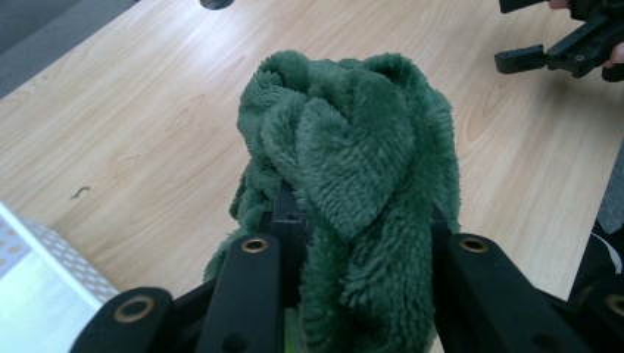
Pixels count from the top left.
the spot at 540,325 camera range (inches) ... 2
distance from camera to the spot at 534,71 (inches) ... 15
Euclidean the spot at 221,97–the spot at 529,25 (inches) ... 16
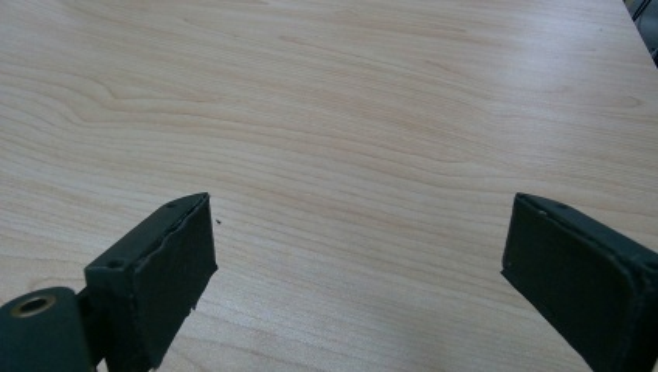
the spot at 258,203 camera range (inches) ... 7
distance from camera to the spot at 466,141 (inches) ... 8
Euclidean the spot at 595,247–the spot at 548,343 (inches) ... 3
